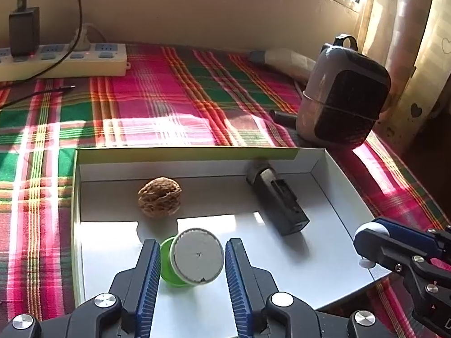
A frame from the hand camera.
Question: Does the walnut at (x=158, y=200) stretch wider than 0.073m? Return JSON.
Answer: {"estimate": false}

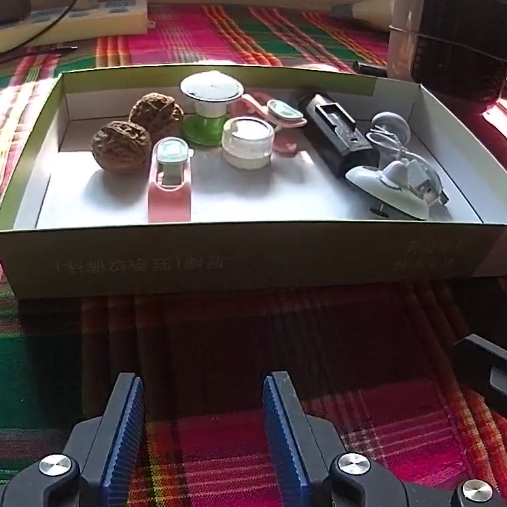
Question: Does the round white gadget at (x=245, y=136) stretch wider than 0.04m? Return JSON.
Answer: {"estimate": false}

